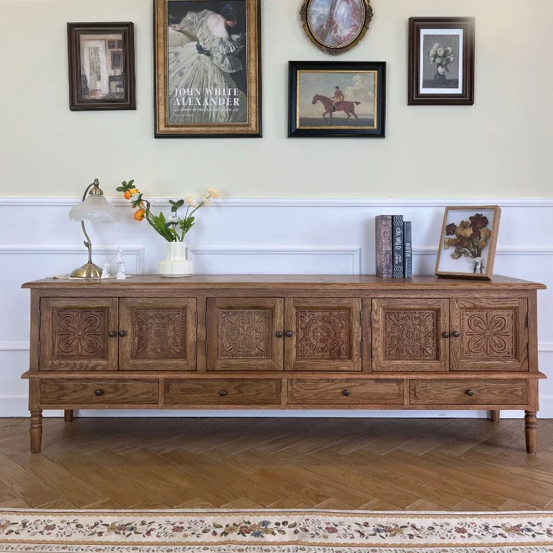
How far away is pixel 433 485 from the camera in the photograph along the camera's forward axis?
6.60 feet

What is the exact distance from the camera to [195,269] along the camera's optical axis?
9.46ft

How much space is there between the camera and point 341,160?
285 cm

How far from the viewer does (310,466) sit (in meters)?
2.19

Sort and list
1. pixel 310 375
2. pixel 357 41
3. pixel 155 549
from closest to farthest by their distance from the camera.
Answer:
pixel 155 549 < pixel 310 375 < pixel 357 41

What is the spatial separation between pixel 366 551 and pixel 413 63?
247cm

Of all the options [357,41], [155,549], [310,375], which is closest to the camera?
[155,549]

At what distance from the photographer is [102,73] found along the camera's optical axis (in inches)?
111

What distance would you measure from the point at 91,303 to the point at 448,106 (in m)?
2.23

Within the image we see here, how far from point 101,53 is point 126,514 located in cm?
243

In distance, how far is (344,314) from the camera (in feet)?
7.65

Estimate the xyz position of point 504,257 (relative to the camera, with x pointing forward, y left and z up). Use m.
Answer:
(2.85, -1.33, 0.11)

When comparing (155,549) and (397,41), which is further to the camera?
(397,41)

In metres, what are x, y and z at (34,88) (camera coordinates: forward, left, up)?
(2.85, 1.40, 1.09)

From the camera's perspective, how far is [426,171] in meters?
2.85

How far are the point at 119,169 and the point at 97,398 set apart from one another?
1318 millimetres

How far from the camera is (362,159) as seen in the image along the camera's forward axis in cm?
285

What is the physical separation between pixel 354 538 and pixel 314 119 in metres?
2.15

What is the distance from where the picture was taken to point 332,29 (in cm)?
278

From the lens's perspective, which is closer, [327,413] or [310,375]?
[310,375]

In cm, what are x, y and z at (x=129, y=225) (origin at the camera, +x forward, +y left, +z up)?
(288, 86, 30)

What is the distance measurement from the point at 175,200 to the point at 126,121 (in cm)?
54

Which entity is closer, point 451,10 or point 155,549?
point 155,549
